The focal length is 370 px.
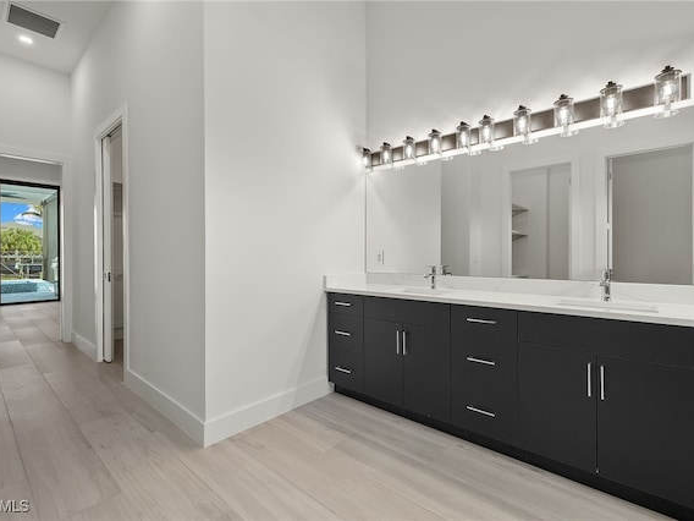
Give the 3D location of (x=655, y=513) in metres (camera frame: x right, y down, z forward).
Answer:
(1.33, 1.09, 1.63)

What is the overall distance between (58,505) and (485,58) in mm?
3491

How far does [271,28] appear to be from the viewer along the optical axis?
2.46 metres

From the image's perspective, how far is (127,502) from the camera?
162cm

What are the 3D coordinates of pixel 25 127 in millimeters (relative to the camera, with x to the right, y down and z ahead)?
(-3616, -1488, 4024)

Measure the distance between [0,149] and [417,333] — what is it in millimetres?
4738

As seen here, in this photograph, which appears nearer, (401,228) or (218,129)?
(218,129)

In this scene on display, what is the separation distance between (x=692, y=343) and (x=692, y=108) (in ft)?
3.95

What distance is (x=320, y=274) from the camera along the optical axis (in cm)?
286

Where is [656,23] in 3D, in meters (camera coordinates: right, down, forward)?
(1.61, -1.23, 1.97)

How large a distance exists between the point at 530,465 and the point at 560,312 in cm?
84

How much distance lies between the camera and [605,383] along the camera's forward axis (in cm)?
170

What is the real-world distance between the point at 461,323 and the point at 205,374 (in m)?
1.51

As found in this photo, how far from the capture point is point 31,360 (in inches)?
144

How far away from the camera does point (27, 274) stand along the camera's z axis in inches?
307

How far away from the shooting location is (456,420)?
219 cm

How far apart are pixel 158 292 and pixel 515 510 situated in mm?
2411

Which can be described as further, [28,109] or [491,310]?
[28,109]

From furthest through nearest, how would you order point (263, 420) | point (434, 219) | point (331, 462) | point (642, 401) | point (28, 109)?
1. point (28, 109)
2. point (434, 219)
3. point (263, 420)
4. point (331, 462)
5. point (642, 401)

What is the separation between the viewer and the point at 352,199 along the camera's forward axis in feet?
10.3

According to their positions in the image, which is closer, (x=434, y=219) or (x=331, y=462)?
(x=331, y=462)

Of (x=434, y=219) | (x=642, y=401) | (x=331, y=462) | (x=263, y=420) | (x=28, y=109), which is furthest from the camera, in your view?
(x=28, y=109)

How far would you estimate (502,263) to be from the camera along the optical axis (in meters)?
2.55
